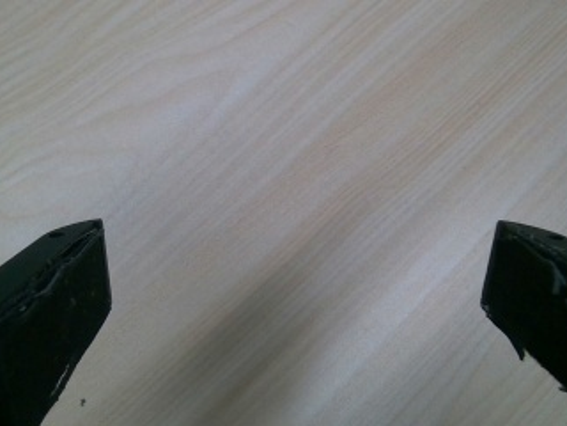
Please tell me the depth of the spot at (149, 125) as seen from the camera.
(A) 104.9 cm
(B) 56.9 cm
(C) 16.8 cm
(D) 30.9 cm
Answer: C
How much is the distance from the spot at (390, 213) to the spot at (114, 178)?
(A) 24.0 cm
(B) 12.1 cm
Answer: B
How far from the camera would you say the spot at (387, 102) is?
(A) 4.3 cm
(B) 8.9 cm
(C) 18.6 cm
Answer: C
